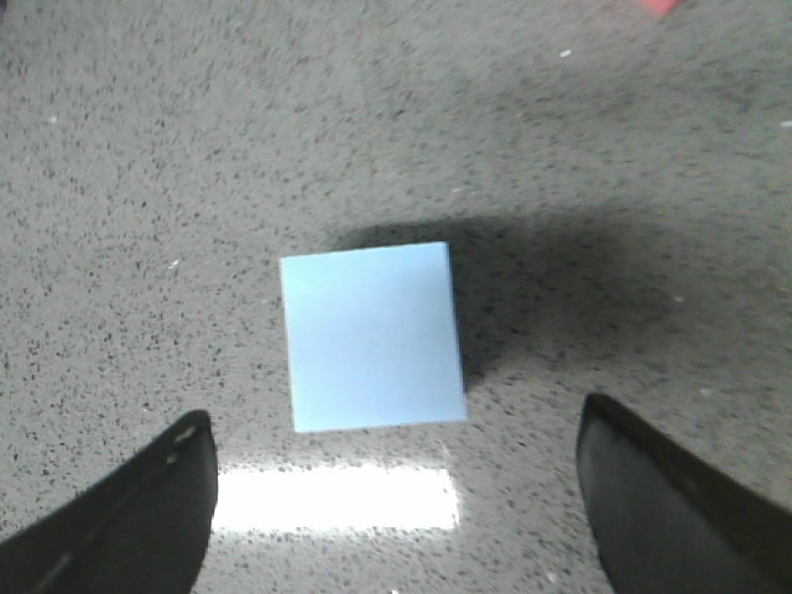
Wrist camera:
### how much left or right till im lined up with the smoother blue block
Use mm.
12mm to the left

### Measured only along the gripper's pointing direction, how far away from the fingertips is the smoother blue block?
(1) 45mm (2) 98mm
(2)

